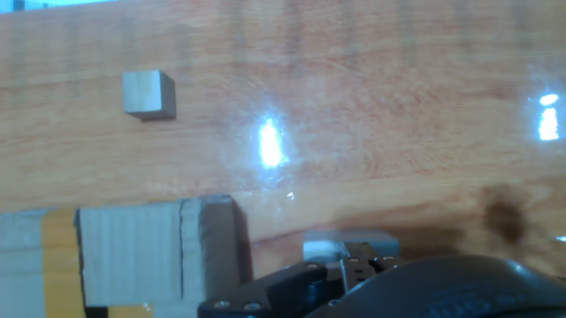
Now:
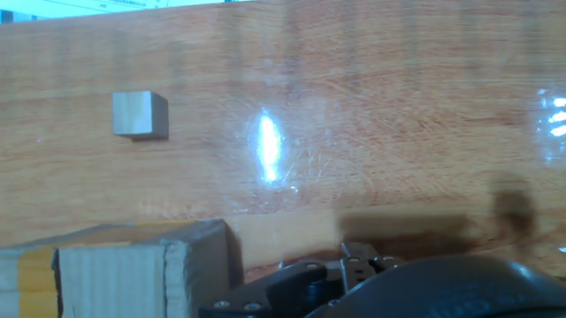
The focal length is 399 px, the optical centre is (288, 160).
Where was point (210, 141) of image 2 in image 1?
[215, 120]
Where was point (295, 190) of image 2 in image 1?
[299, 165]
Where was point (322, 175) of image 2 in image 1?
[324, 150]
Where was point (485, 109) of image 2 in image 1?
[478, 84]
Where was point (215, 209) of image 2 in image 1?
[222, 185]
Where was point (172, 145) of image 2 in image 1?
[179, 124]
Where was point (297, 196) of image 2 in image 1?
[300, 171]
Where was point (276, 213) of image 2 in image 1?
[280, 187]
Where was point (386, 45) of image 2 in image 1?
[383, 25]
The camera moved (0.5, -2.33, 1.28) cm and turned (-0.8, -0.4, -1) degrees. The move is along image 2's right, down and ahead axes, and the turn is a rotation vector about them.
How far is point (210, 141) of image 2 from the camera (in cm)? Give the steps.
Same point in image 1: (215, 120)
Lens distortion: small
With the camera's turn undone = (215, 120) rotated by (0.8, 0.4, 1) degrees = (219, 113)
Disparity in y = 113 - 141 = -28 px
Pixels from centre = 113 - 160 = -47 px
Depth = (focal length * move down - pixels from centre * move ahead) / disparity = (399 * (-2.33) - (-47) * 1.28) / (-28) = (-929.67 - (-60.16)) / (-28) = -869.51 / (-28) = 31.1 cm
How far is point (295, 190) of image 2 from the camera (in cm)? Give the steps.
Same point in image 1: (299, 165)
Lens distortion: small
With the camera's turn undone = (299, 165) rotated by (0.8, 0.4, 1) degrees = (302, 160)
Disparity in y = 160 - 190 = -30 px
Pixels from centre = 160 - 160 = 0 px
Depth = (focal length * move down - pixels from centre * move ahead) / disparity = (399 * (-2.33) - 0 * 1.28) / (-30) = (-929.67 - 0) / (-30) = -929.67 / (-30) = 31.0 cm
